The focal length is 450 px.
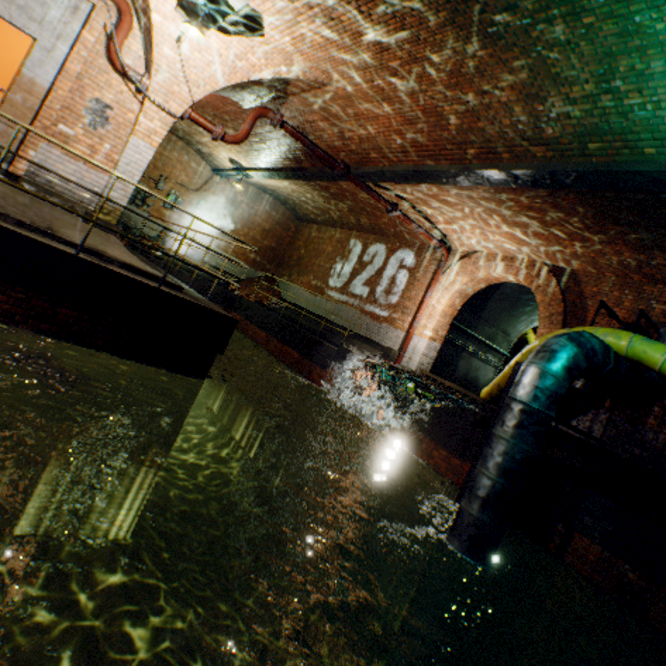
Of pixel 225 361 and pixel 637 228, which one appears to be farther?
pixel 225 361

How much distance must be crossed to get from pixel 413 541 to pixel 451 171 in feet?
24.6

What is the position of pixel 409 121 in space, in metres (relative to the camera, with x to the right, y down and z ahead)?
(1.43, -3.96, 8.06)

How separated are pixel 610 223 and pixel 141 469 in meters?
9.86

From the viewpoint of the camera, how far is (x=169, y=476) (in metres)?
13.0

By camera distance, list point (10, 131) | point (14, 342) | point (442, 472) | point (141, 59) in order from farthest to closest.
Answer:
point (442, 472)
point (141, 59)
point (10, 131)
point (14, 342)

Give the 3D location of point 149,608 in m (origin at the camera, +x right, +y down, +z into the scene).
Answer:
(-2.96, 4.44, 7.83)

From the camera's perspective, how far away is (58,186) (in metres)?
8.01

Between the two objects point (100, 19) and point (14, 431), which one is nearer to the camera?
point (14, 431)

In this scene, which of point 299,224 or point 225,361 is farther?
point 299,224

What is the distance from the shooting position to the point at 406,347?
551 inches

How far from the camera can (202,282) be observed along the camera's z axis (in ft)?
58.6

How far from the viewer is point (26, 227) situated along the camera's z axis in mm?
6749

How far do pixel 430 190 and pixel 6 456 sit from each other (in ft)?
32.0

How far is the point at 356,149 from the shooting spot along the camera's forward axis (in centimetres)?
1015

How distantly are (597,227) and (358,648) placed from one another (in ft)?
31.2

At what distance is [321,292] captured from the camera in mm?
18699

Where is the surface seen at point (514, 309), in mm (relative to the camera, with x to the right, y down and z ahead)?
(6649, -928, 16259)

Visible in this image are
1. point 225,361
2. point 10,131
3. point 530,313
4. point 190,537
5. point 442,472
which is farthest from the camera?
point 225,361

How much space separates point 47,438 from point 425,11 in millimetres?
8052

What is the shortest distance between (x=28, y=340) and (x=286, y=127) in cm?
660

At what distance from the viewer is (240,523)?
1192 centimetres

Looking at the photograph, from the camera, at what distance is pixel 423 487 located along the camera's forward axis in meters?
9.84
